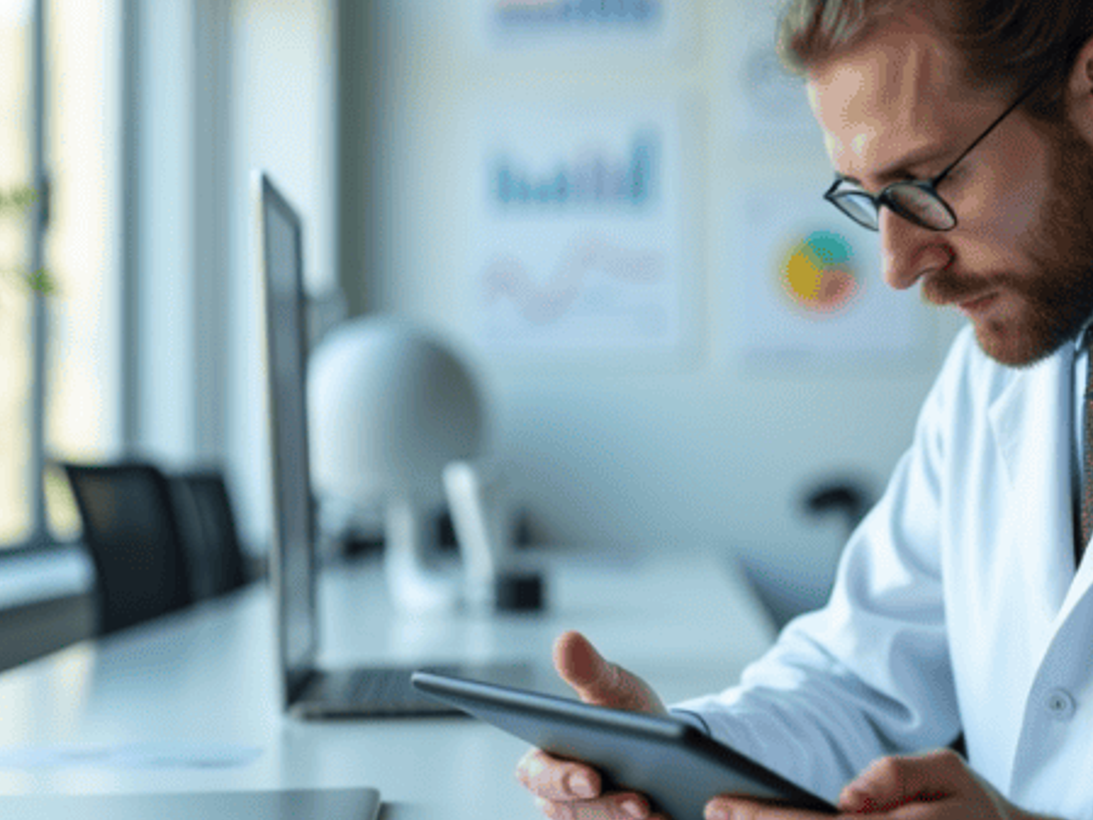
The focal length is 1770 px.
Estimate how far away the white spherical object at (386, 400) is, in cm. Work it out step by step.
Endpoints: (381, 316), (381, 508)
Physical size: about 29.1 cm
Apparent size = 508 - 316 = 192 px
Depth = focal length * physical size / apparent size = 1770 * 29.1 / 192 = 268.3 cm
